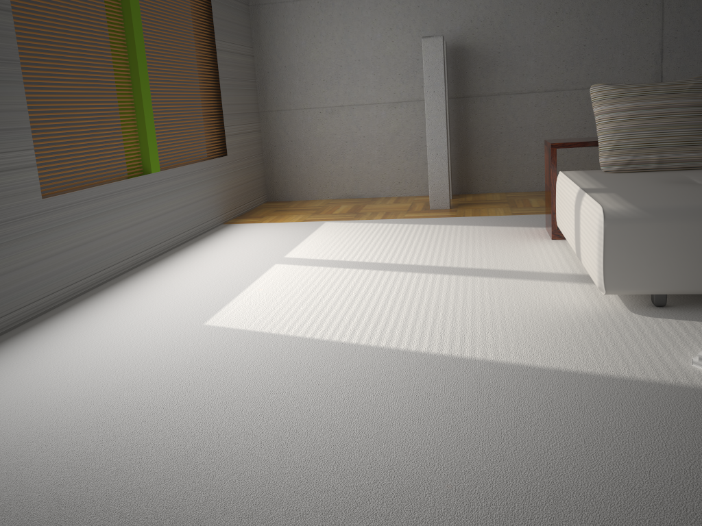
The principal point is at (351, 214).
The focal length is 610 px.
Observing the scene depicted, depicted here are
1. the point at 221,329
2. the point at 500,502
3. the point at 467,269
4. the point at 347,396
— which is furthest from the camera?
the point at 467,269

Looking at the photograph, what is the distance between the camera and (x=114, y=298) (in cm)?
378

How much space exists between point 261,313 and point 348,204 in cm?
358

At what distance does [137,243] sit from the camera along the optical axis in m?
4.57

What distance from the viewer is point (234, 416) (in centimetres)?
221

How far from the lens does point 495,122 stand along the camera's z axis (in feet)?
22.1

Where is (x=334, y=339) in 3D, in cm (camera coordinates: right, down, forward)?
(-8, 59, 287)

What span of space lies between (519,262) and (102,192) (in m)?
2.86

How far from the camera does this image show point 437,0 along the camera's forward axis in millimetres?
6621

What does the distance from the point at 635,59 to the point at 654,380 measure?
5.02m

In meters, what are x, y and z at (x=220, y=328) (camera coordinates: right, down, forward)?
(-0.67, 0.59, 3.12)

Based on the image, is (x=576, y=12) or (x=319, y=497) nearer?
(x=319, y=497)

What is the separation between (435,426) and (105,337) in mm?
1881

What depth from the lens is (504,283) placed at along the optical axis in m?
3.55

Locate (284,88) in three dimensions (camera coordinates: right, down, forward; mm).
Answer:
(-779, -1483, 7134)

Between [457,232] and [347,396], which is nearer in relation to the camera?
[347,396]

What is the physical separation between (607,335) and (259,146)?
5.23 m

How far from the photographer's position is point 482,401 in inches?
86.1

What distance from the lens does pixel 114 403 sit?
7.79 ft

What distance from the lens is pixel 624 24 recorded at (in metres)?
6.30

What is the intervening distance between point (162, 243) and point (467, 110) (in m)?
3.67

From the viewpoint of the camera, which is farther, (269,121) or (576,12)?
(269,121)

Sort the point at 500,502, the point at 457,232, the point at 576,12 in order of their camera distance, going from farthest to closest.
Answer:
1. the point at 576,12
2. the point at 457,232
3. the point at 500,502
